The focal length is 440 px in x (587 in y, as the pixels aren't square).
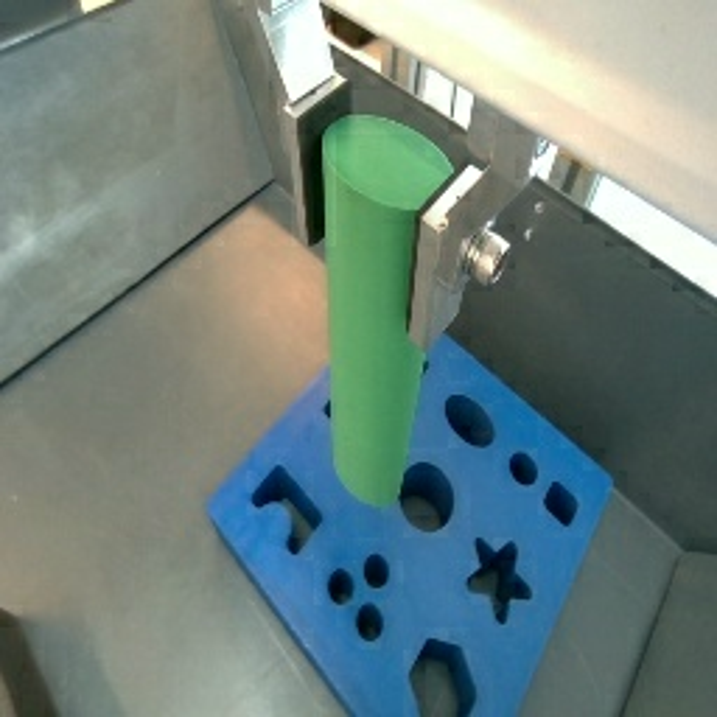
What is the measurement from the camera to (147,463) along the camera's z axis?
0.399 m

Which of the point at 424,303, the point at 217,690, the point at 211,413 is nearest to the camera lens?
the point at 424,303

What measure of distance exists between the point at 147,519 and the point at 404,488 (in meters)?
0.223

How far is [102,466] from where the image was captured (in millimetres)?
396

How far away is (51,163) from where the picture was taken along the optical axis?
1.470 ft

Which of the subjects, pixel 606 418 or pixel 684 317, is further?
pixel 606 418

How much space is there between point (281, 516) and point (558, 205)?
291mm

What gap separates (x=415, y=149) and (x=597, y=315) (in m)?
0.298

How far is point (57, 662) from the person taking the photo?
32.5 cm

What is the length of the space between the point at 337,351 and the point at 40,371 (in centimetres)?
41.8

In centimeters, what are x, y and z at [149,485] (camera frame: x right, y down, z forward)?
(-18.0, 8.6, 38.9)

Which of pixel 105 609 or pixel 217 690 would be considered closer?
pixel 217 690

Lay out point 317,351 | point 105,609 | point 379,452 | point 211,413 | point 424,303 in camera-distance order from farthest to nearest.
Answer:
point 317,351
point 211,413
point 105,609
point 379,452
point 424,303

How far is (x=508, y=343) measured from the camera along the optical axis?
1.410ft

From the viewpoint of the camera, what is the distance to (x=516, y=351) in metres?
0.426

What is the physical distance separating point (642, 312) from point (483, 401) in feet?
0.437

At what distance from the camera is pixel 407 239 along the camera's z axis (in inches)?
4.95

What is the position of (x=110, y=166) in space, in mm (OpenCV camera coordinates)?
(-266, -159, 480)

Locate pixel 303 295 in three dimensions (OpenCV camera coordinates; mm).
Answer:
(-53, -53, 496)

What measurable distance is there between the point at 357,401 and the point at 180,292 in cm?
38.3

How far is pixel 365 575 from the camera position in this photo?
33.1 cm

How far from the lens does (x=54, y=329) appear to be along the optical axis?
0.455m

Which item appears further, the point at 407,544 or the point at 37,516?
the point at 37,516
